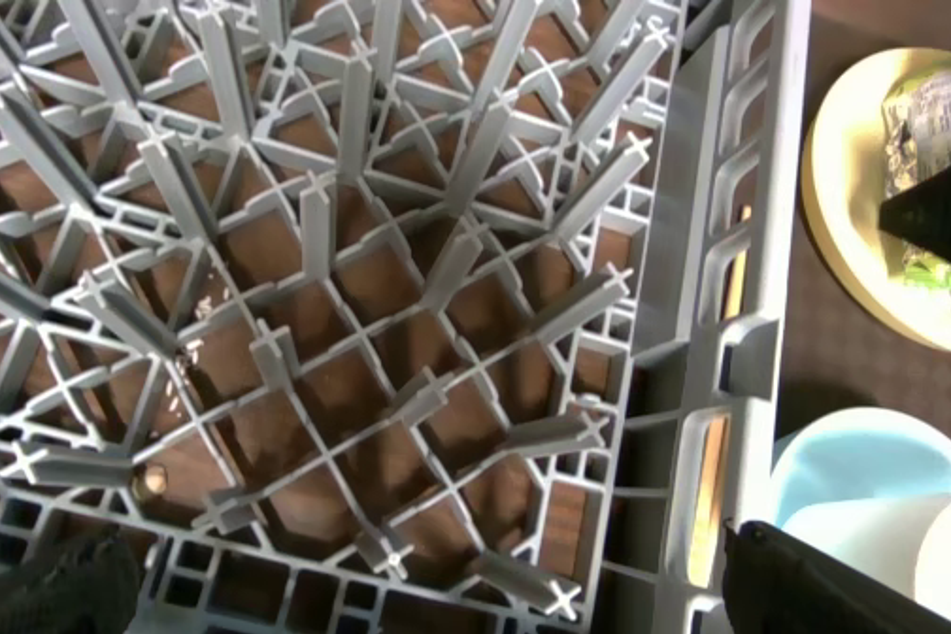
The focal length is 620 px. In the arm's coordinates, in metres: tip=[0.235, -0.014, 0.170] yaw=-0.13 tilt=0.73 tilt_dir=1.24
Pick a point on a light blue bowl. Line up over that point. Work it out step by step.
Light blue bowl: pixel (868, 453)
Going straight down, the gripper lands at: (348, 518)
Offset right in the image ≈ 0.229 m
Offset up in the image ≈ 0.030 m
Image right, in the arm's axes = (cos(yaw), sin(yaw)) = (cos(-0.13), sin(-0.13)) = (0.992, -0.130)
Image up, in the arm's axes = (-sin(yaw), cos(yaw)) = (0.130, 0.992)
Move = offset right * image right + offset up * image up = 0.229 * (0.992, -0.130) + 0.030 * (0.130, 0.992) = (0.231, 0.000) m
New position = tip + move = (0.235, -0.014) + (0.231, 0.000) = (0.466, -0.014) m
Distance to move = sqrt(0.231^2 + 0.000^2) = 0.231 m
Lined up already (within 0.02 m)? 0.231 >= 0.02, so no
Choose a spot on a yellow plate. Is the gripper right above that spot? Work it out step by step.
Yellow plate: pixel (844, 144)
Going straight down, the gripper lands at: (348, 518)
Offset right in the image ≈ 0.266 m
Offset up in the image ≈ 0.201 m
Image right, in the arm's axes = (cos(yaw), sin(yaw)) = (cos(-0.13), sin(-0.13)) = (0.992, -0.130)
Image up, in the arm's axes = (-sin(yaw), cos(yaw)) = (0.130, 0.992)
Move = offset right * image right + offset up * image up = 0.266 * (0.992, -0.130) + 0.201 * (0.130, 0.992) = (0.290, 0.165) m
New position = tip + move = (0.235, -0.014) + (0.290, 0.165) = (0.525, 0.151) m
Distance to move = sqrt(0.290^2 + 0.165^2) = 0.334 m
Lined up (within 0.02 m)? 0.334 >= 0.02, so no
